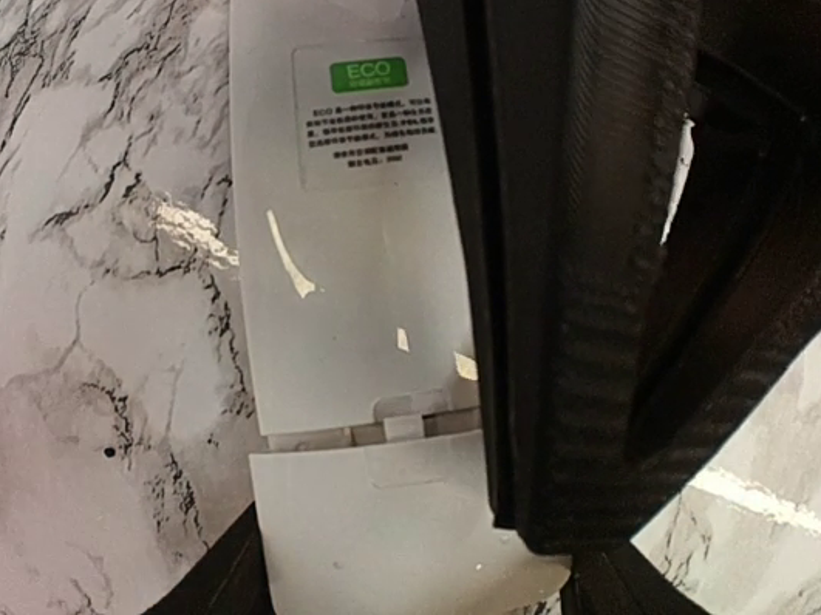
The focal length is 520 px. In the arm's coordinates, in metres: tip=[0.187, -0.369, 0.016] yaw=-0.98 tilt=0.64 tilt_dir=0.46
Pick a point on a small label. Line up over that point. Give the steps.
Small label: at (367, 74)
Spot straight below the gripper: (421, 526)
Gap right in the picture ≈ -0.010 m
Gap up in the picture ≈ 0.086 m
Picture right, in the arm's axes = (cos(yaw), sin(yaw)) = (cos(-0.98), sin(-0.98)) = (0.557, -0.830)
Picture up, in the arm's axes = (-sin(yaw), cos(yaw)) = (0.830, 0.557)
Move = gap right × picture right + gap up × picture up = -0.010 × (0.557, -0.830) + 0.086 × (0.830, 0.557) = (0.066, 0.056) m
Goal = tip + move = (0.187, -0.369) + (0.066, 0.056) = (0.253, -0.313) m
Length of the move = √(0.066² + 0.056²) = 0.087 m
Lined up before moving (within 0.02 m)? 0.087 ≥ 0.02, so no
